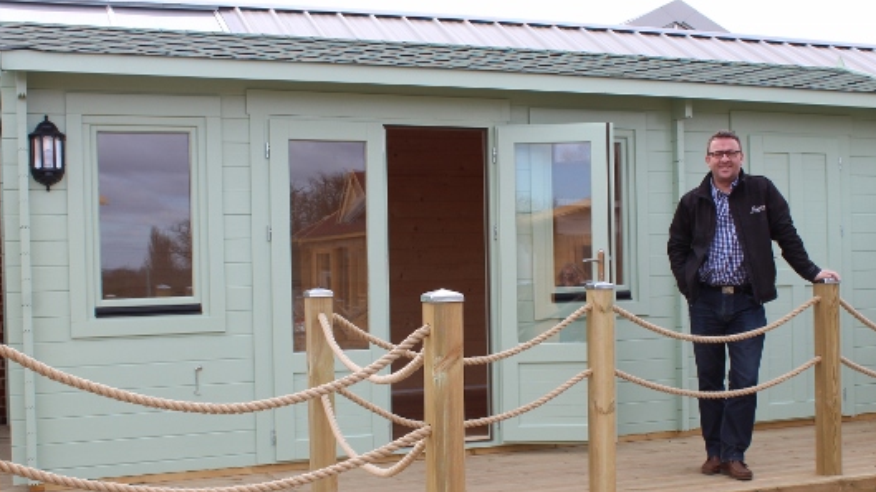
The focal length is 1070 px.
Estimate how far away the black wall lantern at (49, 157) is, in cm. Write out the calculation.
Opposite edges: (47, 115), (46, 189)
Actual span ≈ 38.3 cm
Span in the image = √((47 - 46)² + (189 - 115)²) = 74 px
Distance from the camera = focal length × actual span / span in the image = 1070 × 38.3 / 74 = 553.8 cm
